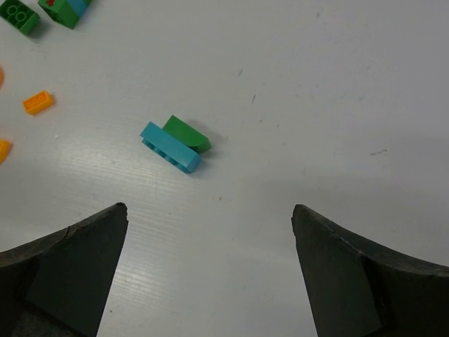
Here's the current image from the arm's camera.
<question>Side of the green lego @ column 178, row 128 with respect to the end effector: left or right?</question>
<answer>left</answer>
<question>How far from the tips of my gripper is the green brick @ column 64, row 12 in cm? Just the number.</question>
<answer>35</answer>
<question>What's the along-axis gap between the gripper tips and the green lego @ column 178, row 128 in cm? Just the number.</question>
<answer>15</answer>
